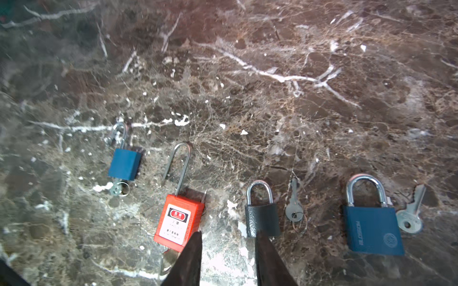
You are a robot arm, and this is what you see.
Suppose the dark grey padlock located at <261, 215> gets carried past the shackle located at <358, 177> to its far side. Would it go right or left across the image?
(A) left
(B) right
Answer: (B)
If I widen the canvas only on the side where the shackle lies relative to the gripper, do I extend the right or left edge?
(A) left
(B) right
Answer: (B)
Someone behind the camera is looking at the silver key located at <409, 222>. Which way should they turn their head to see the red lock, left or right?
(A) right
(B) left
Answer: (B)
If this photo were flipped horizontally, which side would the silver key located at <409, 222> be on, left or right?
(A) left
(B) right
Answer: (A)
If the image is covered over from the top downward, is the shackle hidden before the silver key located at <409, 222>?
(A) yes
(B) no
Answer: (A)
A tray lid slides in from the camera's right side. Which is hidden first: the red lock or the dark grey padlock?
(A) the dark grey padlock
(B) the red lock
Answer: (A)
